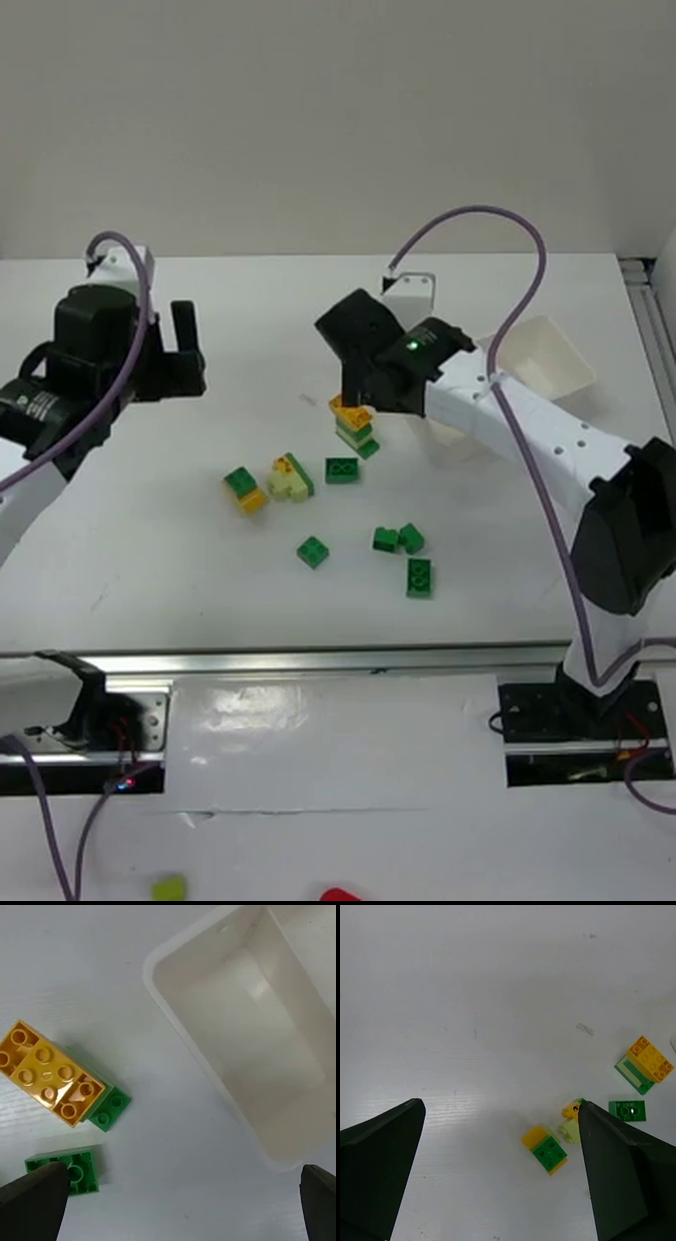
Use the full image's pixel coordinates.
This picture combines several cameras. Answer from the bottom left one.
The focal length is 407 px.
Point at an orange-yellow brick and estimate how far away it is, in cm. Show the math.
Position in the image: (49, 1073)
Edges: (32, 1096), (64, 1054)
Size in pixels = sqrt((64 - 32)^2 + (1096 - 1054)^2) = 53 px
Real size ≈ 3.1 cm
Depth = focal length * real size / size in pixels = 407 * 3.1 / 53 = 23.8 cm
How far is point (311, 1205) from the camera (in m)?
0.135
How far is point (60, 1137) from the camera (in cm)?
30.7
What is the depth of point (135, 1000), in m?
0.304
